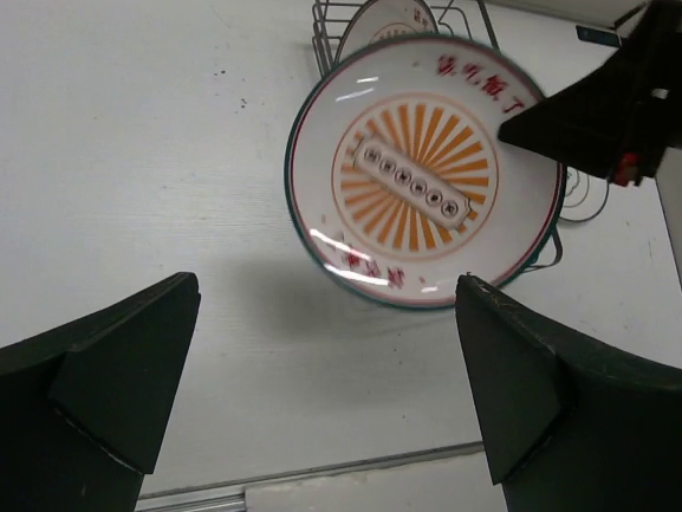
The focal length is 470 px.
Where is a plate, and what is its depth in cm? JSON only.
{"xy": [409, 198], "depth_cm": 32.9}
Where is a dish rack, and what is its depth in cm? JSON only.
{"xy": [335, 10], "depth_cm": 69.0}
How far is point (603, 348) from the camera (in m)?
0.084
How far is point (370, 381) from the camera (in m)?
0.575
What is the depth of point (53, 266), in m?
0.492
